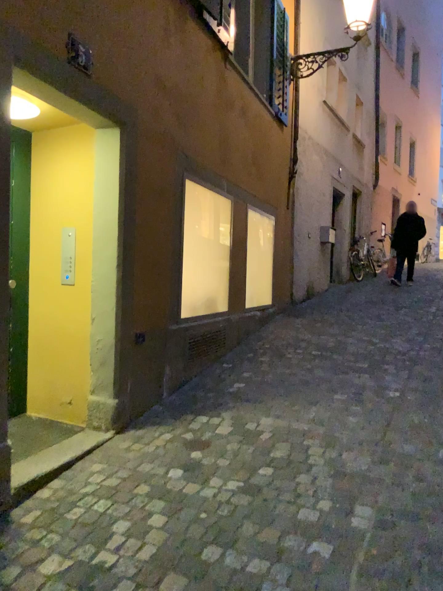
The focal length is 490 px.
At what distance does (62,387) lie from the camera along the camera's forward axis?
3.46 m

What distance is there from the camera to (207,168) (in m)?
4.42

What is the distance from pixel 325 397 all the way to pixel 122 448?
1.51 m

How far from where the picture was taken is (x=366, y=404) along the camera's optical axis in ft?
11.1

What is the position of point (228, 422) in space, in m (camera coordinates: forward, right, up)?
(3.17, 0.05, -0.87)

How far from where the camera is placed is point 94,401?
3.22m

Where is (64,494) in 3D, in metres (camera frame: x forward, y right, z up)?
(2.36, -0.75, -0.99)

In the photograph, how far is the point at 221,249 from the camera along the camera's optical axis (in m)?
4.89

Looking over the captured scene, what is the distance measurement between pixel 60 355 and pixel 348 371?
2.32m

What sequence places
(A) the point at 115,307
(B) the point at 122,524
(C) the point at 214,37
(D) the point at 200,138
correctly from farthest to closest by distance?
1. (C) the point at 214,37
2. (D) the point at 200,138
3. (A) the point at 115,307
4. (B) the point at 122,524

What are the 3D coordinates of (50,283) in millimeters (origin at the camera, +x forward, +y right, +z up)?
(3455, -1199, 36)

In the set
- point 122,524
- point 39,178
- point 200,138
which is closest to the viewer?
point 122,524

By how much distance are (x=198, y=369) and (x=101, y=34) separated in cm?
271

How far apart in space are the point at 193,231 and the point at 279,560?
2863mm

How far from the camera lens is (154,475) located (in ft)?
8.27

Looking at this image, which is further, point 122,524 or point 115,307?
point 115,307

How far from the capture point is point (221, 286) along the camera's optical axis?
4.97 meters

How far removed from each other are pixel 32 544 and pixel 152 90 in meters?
2.82

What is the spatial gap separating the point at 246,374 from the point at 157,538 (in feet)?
7.42

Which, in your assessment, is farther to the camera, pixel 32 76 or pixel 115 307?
pixel 115 307

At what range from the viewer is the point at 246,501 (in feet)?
7.33

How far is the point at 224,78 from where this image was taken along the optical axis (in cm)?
472

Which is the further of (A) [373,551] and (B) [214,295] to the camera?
(B) [214,295]
